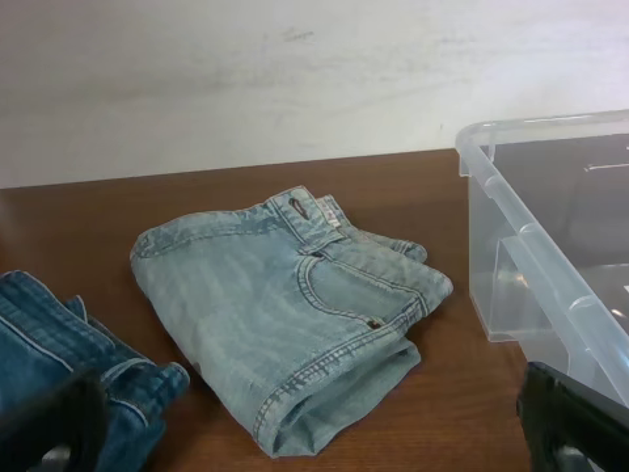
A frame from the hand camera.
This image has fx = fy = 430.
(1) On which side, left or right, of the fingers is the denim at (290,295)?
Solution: left
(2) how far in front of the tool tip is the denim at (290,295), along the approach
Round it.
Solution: 21 cm
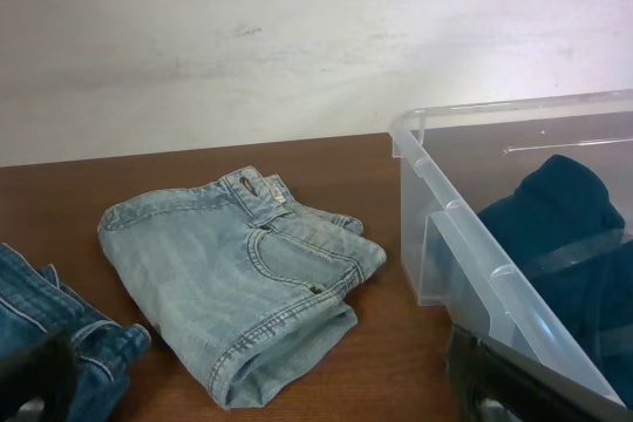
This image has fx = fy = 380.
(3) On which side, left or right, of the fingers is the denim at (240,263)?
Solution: left
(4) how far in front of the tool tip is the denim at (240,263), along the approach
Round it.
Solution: 21 cm
